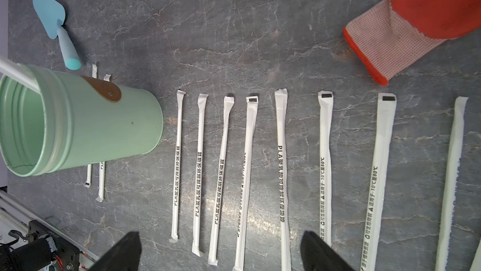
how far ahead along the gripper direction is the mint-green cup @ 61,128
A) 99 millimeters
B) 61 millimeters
A)
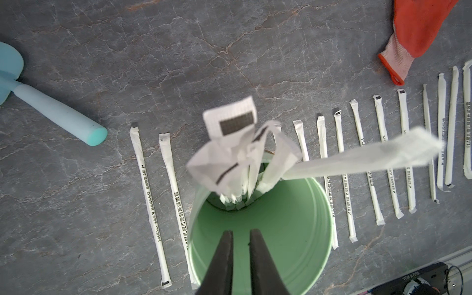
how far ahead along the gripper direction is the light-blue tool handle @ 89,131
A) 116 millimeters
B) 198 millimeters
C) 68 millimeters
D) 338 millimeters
A)
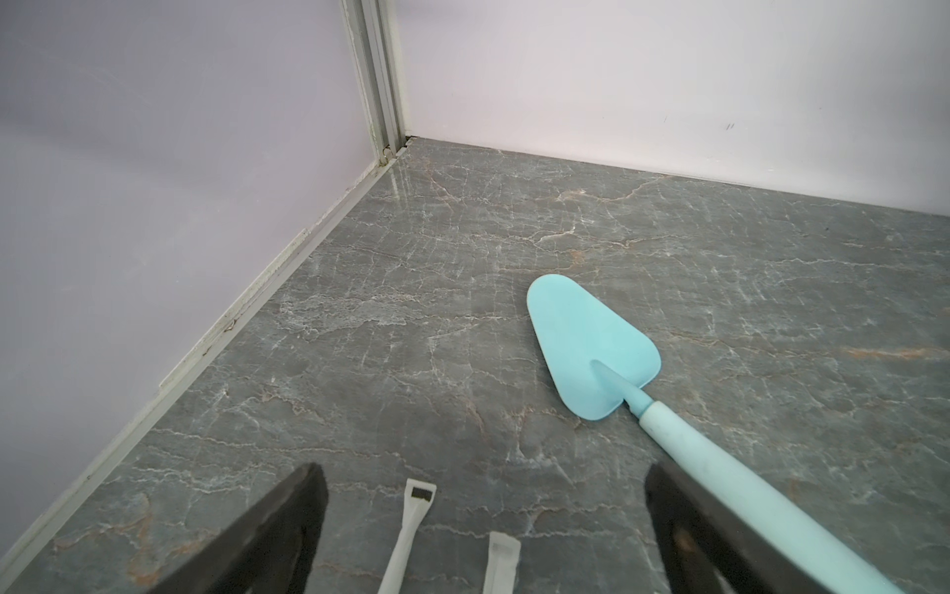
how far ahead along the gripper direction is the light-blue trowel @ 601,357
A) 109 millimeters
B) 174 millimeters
A)
